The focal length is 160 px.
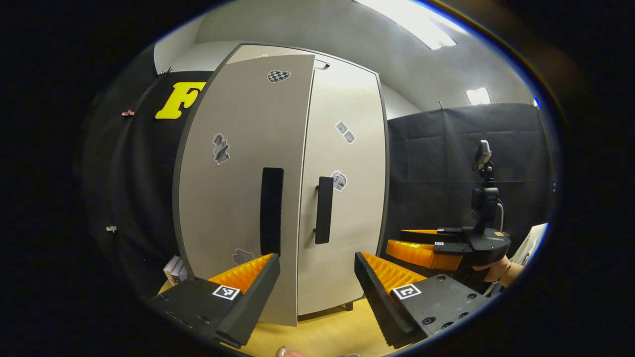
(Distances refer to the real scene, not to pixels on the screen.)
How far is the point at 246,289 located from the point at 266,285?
0.085 feet

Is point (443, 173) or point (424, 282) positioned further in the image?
point (443, 173)

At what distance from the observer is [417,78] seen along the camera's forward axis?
1.32 meters

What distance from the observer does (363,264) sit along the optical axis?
11.1 cm

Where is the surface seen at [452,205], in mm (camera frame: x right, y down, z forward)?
(891, 187, 753)

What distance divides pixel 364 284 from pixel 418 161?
113.0 cm

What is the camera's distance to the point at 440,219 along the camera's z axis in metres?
0.79

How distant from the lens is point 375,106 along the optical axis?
0.43 meters

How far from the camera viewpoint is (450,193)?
77.4 centimetres

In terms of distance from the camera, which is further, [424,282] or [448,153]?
[448,153]

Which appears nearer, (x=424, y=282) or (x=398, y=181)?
(x=424, y=282)

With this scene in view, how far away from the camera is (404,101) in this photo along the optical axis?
1.76 m

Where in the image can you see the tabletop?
(322,331)

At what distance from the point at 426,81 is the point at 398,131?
128.0cm

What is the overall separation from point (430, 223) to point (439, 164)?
18.05 inches

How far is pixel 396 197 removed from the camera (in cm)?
105.5

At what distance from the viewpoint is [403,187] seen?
40.44 inches

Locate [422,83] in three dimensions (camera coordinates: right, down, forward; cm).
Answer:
(138.7, -145.6, 135.2)
